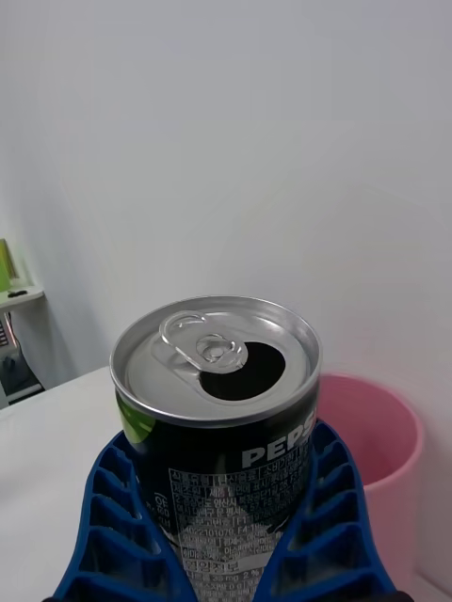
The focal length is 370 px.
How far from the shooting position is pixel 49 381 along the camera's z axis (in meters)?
2.057

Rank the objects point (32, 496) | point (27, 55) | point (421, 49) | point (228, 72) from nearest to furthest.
point (421, 49), point (228, 72), point (32, 496), point (27, 55)

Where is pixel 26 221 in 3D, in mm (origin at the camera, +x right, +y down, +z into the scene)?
(-727, -307, 1367)

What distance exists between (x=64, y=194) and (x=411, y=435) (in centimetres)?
95.2

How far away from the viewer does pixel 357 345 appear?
14.56 inches

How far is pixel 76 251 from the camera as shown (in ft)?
3.367

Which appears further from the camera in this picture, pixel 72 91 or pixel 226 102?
pixel 72 91

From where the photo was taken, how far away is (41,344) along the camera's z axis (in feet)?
6.242

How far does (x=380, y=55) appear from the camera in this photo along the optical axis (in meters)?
0.277

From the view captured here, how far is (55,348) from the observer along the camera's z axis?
1696 mm

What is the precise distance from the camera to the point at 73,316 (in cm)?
126.1

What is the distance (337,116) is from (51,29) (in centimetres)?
72.0

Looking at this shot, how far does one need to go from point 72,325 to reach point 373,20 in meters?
1.257

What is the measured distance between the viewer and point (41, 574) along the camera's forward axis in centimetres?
46.4

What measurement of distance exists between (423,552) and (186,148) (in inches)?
21.69

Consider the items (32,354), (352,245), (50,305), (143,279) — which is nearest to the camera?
(352,245)

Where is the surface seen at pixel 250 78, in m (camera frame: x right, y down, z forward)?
(0.030, -0.234, 0.381)

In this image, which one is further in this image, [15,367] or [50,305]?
[15,367]

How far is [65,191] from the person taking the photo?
3.101 ft

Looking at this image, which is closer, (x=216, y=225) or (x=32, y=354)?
(x=216, y=225)

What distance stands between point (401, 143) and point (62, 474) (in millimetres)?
688

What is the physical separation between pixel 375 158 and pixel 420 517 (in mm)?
354

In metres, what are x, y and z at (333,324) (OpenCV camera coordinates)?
(0.116, 0.022, 0.386)
